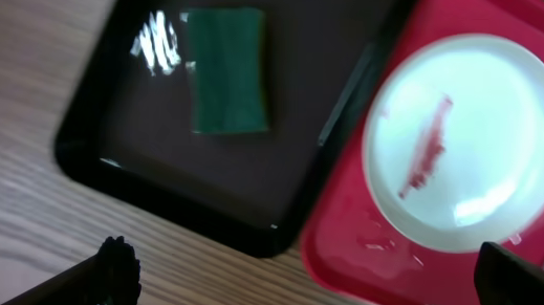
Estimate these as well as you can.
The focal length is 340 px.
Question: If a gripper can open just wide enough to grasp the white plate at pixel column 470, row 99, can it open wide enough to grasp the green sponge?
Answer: yes

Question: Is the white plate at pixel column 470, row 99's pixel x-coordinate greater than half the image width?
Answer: yes

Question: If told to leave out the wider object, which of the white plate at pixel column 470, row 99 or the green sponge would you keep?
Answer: the green sponge

